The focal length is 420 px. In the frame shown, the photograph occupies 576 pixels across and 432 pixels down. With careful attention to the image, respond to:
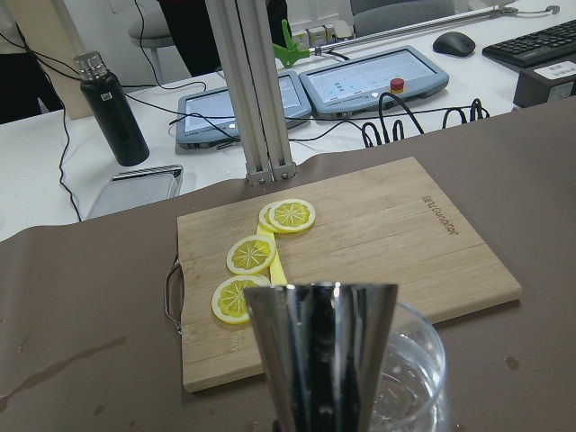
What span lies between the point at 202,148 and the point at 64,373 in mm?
573

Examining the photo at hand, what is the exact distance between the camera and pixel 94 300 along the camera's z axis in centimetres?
48.8

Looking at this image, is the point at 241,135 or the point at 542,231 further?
the point at 241,135

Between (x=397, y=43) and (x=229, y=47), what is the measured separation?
0.834m

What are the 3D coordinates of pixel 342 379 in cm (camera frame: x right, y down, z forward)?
(1.4, 4.2, 10.9)

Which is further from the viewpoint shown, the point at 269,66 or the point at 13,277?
the point at 13,277

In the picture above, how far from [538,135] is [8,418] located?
2.359ft

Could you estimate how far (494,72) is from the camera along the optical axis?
96.0cm

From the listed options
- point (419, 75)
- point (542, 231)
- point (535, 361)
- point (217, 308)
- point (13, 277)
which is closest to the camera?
point (535, 361)

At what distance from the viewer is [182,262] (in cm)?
48.8

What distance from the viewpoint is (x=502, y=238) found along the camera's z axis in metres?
0.465

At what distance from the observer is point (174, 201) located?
60.3 cm

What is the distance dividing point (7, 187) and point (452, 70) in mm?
1046

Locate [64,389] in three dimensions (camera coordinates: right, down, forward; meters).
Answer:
(-0.220, 0.168, 0.409)

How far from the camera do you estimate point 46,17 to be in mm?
949

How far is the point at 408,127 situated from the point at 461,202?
34.0cm

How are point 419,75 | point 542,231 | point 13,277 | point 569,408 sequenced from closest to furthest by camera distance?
1. point 569,408
2. point 542,231
3. point 13,277
4. point 419,75

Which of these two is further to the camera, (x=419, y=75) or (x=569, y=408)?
(x=419, y=75)

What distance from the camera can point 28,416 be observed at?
0.393 metres

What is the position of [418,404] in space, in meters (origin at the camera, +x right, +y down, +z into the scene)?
(0.056, 0.080, 0.180)

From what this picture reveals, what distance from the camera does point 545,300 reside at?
401 mm

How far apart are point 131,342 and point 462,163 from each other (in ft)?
1.539

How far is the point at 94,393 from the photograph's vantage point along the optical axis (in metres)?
0.401
